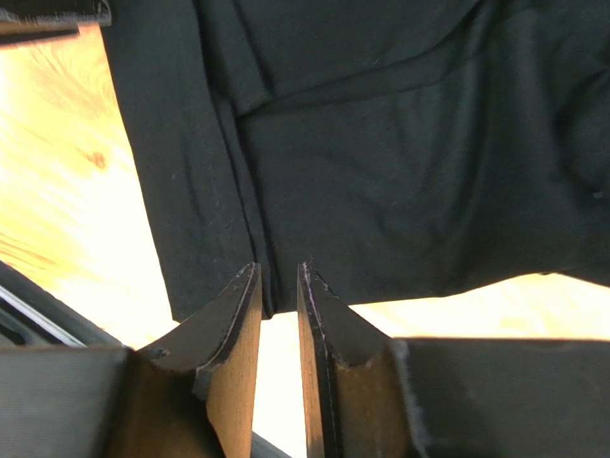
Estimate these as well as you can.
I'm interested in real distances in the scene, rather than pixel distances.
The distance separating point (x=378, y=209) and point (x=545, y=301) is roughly 10.6 centimeters.
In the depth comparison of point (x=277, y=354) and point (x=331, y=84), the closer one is point (x=331, y=84).
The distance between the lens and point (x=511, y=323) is 24.5 centimeters.
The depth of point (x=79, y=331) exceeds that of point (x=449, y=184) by 8.0 centimeters.
